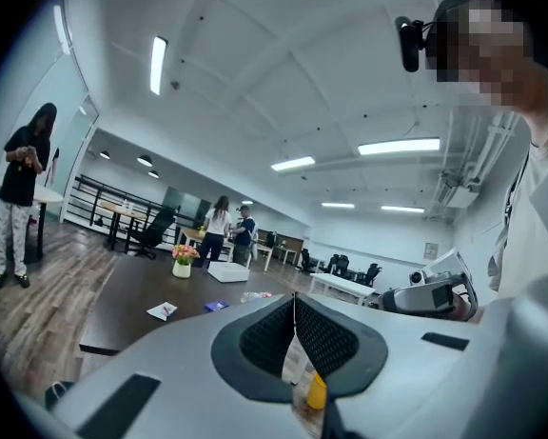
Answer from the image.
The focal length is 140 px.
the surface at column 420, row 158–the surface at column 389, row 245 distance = 3.5m.
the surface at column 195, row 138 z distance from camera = 3.4m.
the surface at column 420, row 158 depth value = 2.0m.
